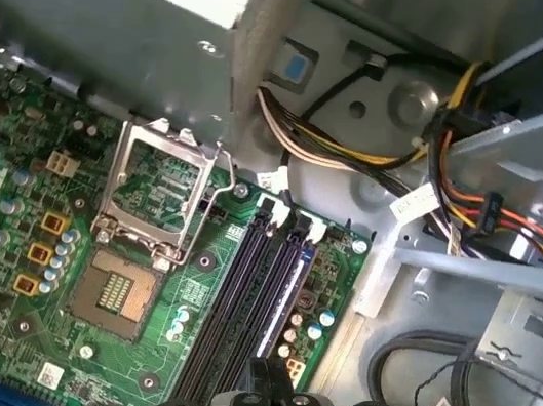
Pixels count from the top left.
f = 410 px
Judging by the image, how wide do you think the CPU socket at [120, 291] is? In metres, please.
About 0.041 metres, judging by the image.
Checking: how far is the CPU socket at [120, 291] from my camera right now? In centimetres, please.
Its depth is about 22.3 centimetres.
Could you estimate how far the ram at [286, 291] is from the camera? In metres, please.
It's roughly 0.204 metres from the lens.
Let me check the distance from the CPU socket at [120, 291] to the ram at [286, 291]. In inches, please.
My estimate is 3.6 inches.
